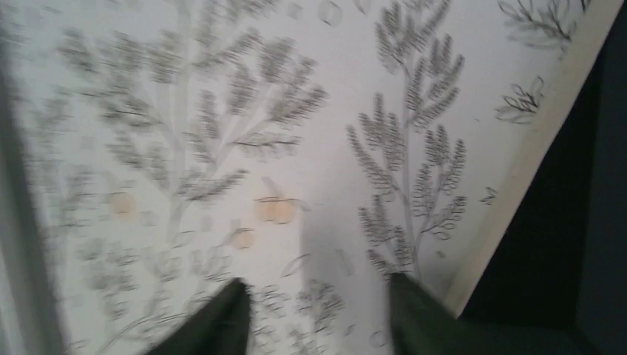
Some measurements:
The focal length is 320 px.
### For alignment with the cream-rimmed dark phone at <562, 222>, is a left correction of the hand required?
No.

